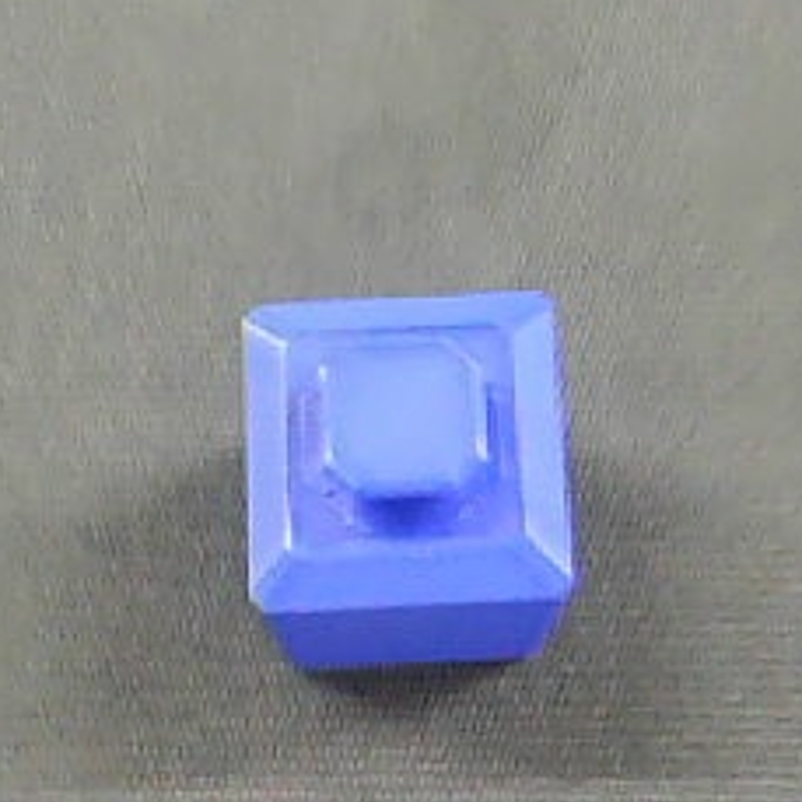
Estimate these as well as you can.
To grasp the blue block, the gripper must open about 5 cm.
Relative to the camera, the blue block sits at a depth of 24 cm.
